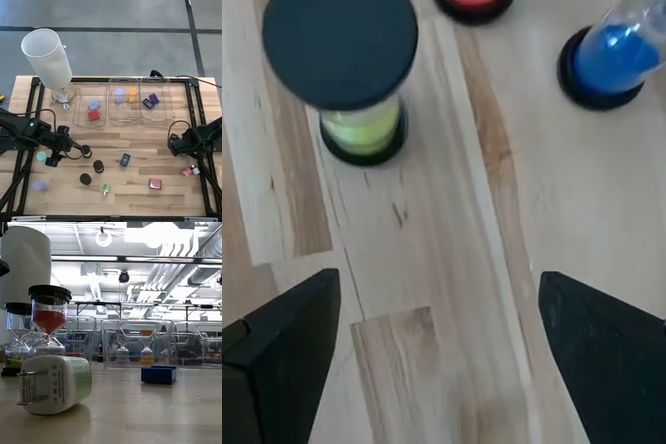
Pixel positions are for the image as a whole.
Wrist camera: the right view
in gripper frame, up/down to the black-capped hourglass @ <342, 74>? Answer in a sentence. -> The up/down move of the end effector in its own frame that lines it up with the black-capped hourglass @ <342, 74> is 0.057 meters up.
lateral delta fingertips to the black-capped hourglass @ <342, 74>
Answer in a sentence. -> Centering the tool tip on the black-capped hourglass @ <342, 74> calls for a sideways translation of 0.028 meters left.
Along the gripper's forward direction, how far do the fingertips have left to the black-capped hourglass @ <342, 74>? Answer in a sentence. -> For the fingertips to be even with the black-capped hourglass @ <342, 74>, the arm must advance 0.027 meters.
